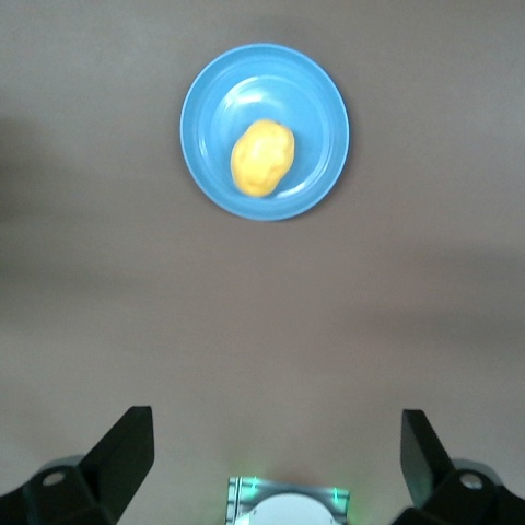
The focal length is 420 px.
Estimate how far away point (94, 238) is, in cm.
57.0
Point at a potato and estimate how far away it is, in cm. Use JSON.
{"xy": [261, 158], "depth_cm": 48.2}
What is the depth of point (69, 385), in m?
0.642
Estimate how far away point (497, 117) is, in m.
0.508
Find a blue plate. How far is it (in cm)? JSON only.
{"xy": [324, 93], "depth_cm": 49.4}
